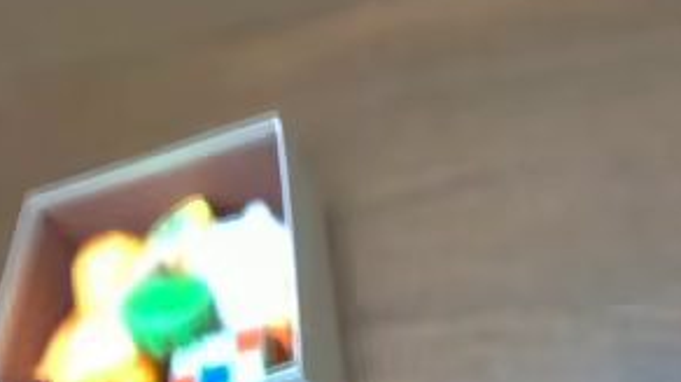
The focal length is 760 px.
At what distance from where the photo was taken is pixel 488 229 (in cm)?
51.0

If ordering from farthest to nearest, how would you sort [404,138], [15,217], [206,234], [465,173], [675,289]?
[15,217] → [404,138] → [465,173] → [206,234] → [675,289]

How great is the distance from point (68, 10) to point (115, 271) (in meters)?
0.385

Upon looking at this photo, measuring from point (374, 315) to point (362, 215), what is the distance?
0.086 meters

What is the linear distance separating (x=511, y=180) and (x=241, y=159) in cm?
18.9

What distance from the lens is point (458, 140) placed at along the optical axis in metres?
0.573

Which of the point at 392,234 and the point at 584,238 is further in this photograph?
the point at 392,234

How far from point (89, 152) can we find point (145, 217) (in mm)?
188

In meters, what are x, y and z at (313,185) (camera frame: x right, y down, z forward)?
(-0.019, -0.005, 0.553)

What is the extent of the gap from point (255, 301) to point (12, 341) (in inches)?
6.02

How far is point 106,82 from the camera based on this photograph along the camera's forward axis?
78.7cm

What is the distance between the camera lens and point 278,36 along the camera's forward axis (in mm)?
743

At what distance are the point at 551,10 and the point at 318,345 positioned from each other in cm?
37.4

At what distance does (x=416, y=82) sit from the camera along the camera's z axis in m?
0.631

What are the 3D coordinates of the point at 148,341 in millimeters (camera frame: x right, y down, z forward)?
(-109, 84, 438)

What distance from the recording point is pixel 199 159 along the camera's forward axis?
52.5 centimetres

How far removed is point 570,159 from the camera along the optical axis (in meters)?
0.527

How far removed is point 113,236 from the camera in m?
0.518

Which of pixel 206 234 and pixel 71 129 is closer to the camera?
pixel 206 234

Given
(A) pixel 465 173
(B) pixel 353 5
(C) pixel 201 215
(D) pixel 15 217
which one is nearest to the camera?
(C) pixel 201 215

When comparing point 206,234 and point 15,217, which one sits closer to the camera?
point 206,234

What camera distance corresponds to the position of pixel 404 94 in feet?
2.056

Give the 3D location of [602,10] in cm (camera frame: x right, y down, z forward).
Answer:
(21.9, -15.1, 61.7)
